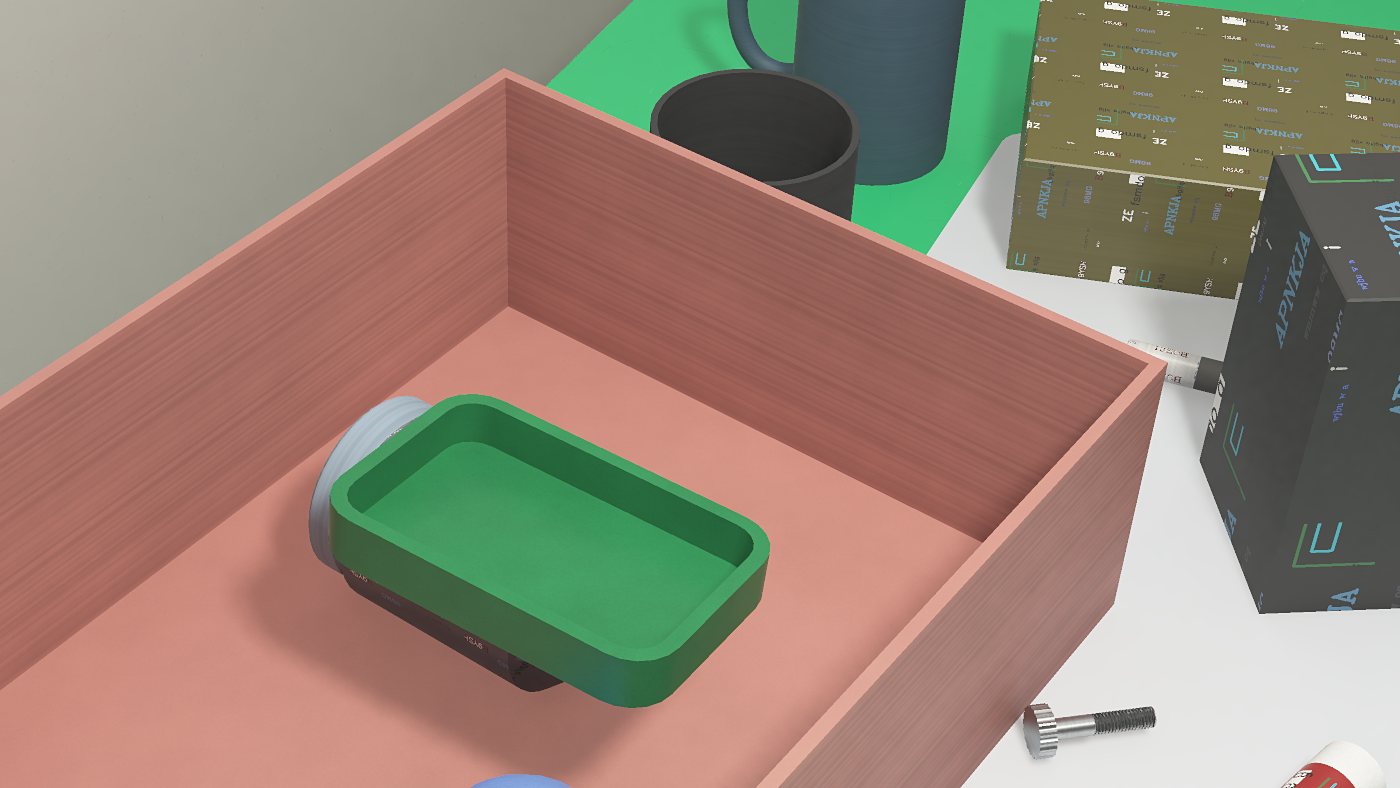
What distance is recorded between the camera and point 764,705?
84.3 cm

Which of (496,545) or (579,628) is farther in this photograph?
(496,545)

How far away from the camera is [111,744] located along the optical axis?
815 mm

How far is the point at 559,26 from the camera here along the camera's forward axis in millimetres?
1681

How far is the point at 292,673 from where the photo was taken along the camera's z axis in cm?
84.5

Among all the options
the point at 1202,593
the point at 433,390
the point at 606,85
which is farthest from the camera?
the point at 606,85

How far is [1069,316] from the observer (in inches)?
40.60

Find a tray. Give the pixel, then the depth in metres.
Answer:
(550,548), 0.782 metres

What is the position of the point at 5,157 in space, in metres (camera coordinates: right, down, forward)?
(-0.339, -0.115, 1.138)

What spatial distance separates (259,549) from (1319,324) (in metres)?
0.402

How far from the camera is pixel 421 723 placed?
2.720ft

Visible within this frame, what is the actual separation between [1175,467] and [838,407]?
14.7 centimetres

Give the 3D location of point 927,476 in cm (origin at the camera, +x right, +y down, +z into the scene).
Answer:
(8.9, 3.2, 91.2)

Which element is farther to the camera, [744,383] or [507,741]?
[744,383]

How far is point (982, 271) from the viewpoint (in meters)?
1.054

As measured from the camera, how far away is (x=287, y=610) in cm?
86.9

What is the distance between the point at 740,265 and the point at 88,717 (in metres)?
0.298

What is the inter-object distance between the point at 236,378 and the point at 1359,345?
407 mm
